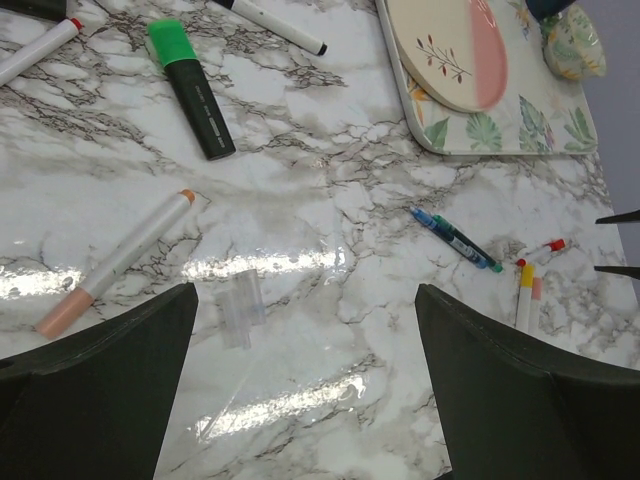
**Tell me if the tool tip is pointed at the white pen at (261,19) with no more than 2.9 centimeters of miss. Answer yes or no.**
No.

**Ignoring left-right and up-down, how far ahead of the fingers along the approach axis is the white pen at (261,19) (cm)?**
That'd be 28.8 centimeters.

**If I wanted my jaws lined up with the green cap at (170,39), how far would I slide sideways (cm)?**
10.4 centimeters to the left, roughly.

**From the fingertips, how far forward (along the gripper axis) is the green cap at (170,39) (cm)?**
Looks like 21.4 centimeters.

**Looking at the image, is the blue pen at (423,217) situated on the gripper's left or right?**
Going by the photo, right.

**Tell me the distance from the camera to the blue pen at (423,217). Measure in cm.**
Maybe 39.8 centimeters.

